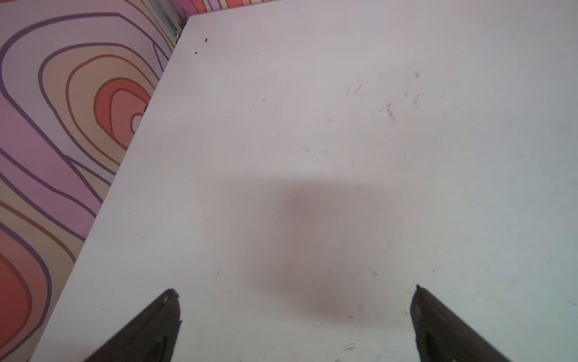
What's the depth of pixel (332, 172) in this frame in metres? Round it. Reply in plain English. Pixel (332, 172) sits 0.21 m from the camera.
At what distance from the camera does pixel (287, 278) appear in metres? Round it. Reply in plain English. The z-distance from the camera to pixel (287, 278) is 0.19 m.
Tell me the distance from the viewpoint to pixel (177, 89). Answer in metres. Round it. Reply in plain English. Pixel (177, 89) has a depth from the camera of 0.32 m.
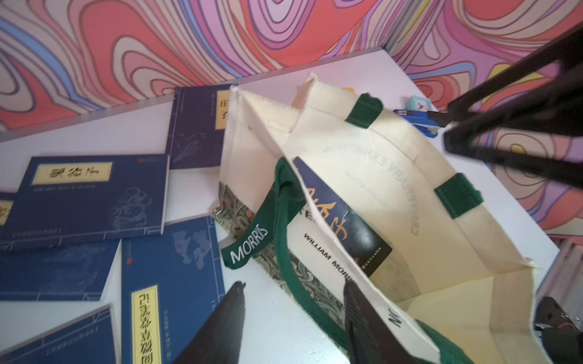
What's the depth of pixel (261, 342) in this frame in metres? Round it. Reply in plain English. Pixel (261, 342) sits 0.30 m from the camera.
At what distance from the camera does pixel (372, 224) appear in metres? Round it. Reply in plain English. The z-distance from the camera to pixel (372, 224) is 0.34 m.
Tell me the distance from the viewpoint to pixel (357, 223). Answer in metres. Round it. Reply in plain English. Pixel (357, 223) has a depth from the camera of 0.33 m.
